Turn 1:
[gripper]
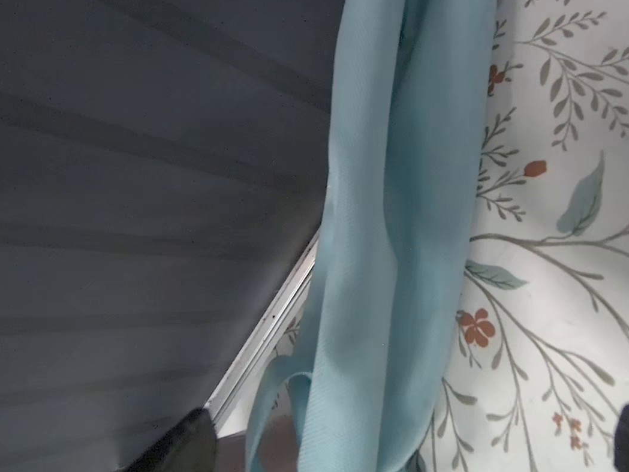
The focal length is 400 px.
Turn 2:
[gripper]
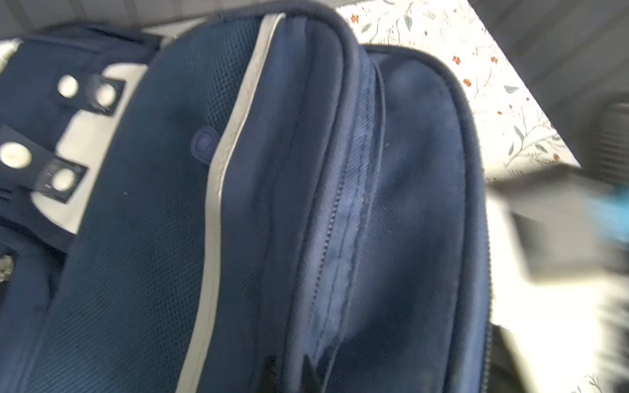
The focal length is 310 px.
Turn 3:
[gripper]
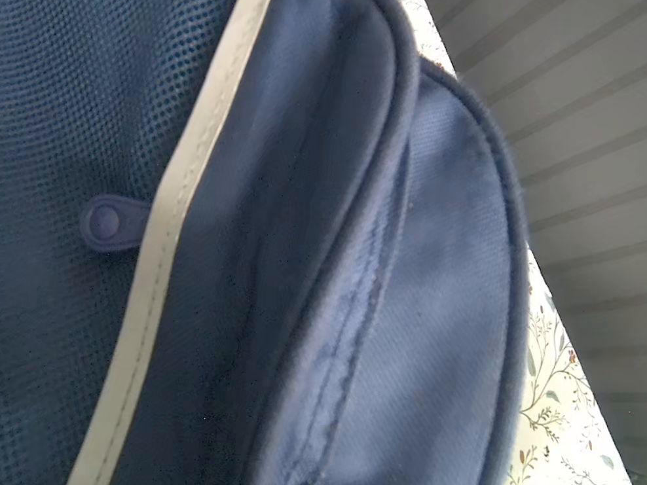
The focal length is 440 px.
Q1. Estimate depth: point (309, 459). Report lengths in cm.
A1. 9.3

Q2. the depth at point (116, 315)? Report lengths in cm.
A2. 10.3

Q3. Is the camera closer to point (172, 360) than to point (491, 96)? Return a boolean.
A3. true

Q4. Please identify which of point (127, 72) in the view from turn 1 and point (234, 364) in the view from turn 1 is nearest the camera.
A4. point (127, 72) in the view from turn 1

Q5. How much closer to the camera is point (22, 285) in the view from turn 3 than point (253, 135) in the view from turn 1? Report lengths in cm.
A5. 13.6

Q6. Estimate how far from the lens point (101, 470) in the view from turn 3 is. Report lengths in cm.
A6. 9.6

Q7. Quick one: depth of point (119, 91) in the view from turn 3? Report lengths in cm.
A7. 10.2

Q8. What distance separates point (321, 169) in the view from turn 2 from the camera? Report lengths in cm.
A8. 8.9

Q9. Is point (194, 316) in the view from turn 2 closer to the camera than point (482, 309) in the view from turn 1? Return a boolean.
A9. true

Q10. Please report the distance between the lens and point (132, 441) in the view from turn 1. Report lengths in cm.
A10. 36.8

